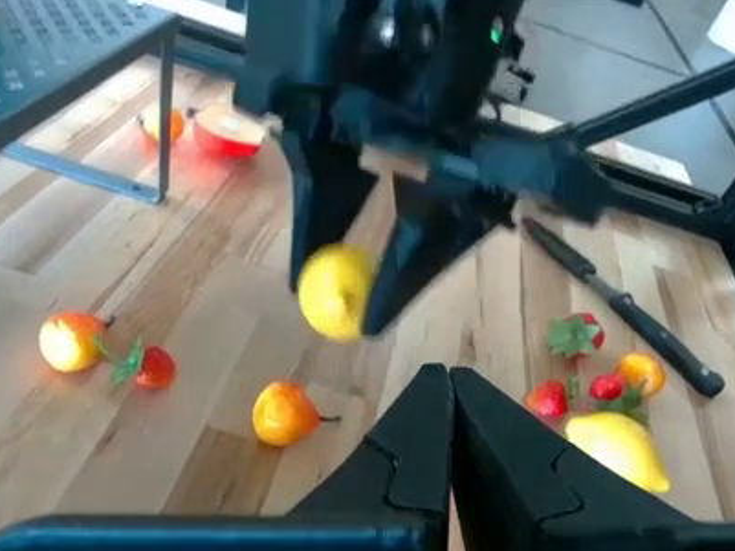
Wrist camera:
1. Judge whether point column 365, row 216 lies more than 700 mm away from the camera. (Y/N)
N
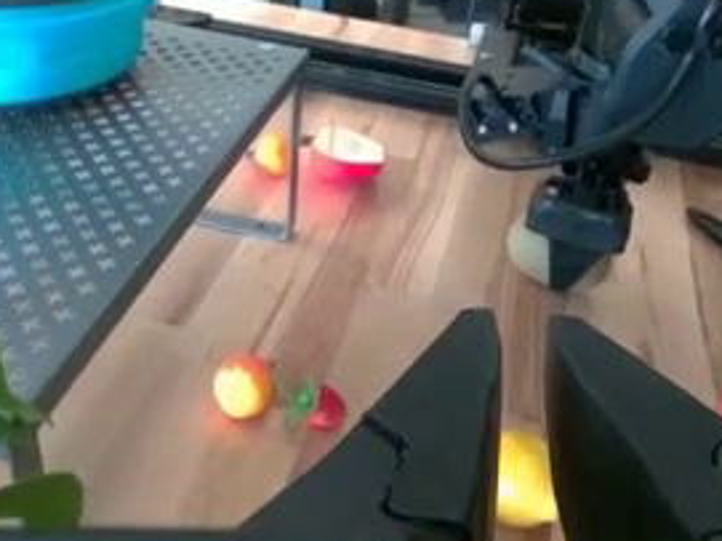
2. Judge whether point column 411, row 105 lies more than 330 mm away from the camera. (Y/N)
Y
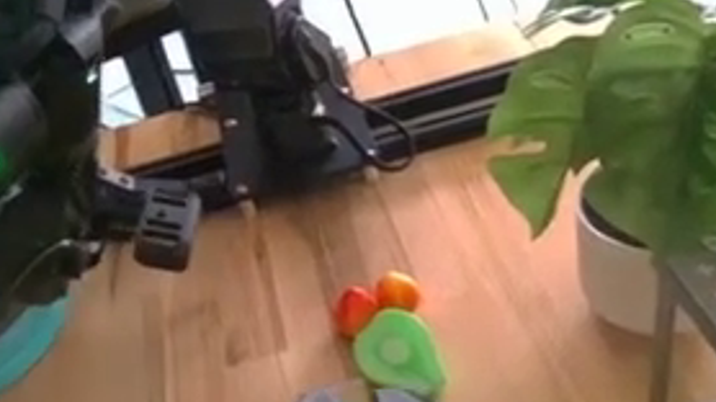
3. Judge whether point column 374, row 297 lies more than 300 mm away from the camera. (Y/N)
Y
